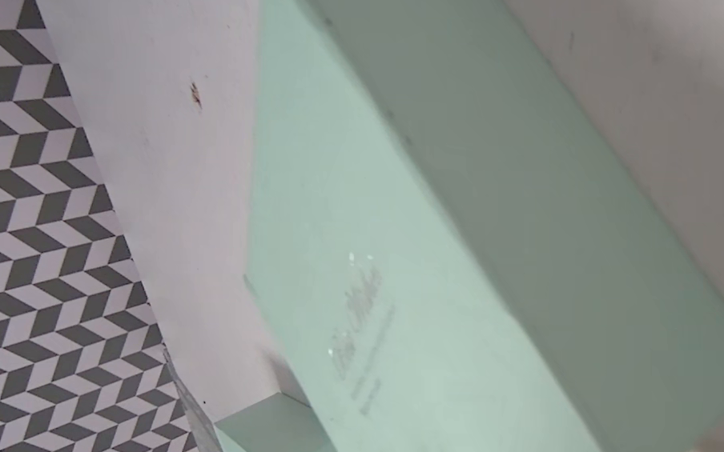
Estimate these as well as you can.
1. Tell me if the point at <372, 166> is nearer to the camera than 0.2 m. Yes or no?
Yes
2. distance from camera to the point at <405, 366>?
0.099 m
3. Less than 0.09 m between the lens and the point at <705, 134>? Yes or no?
Yes
4. Depth to the point at <692, 142>, please.
0.071 m
5. Report the depth value at the point at <464, 74>.
0.086 m
6. Range to the point at <461, 448>?
0.092 m
7. What's the z-distance of the point at <70, 334> from the camera?
0.600 m
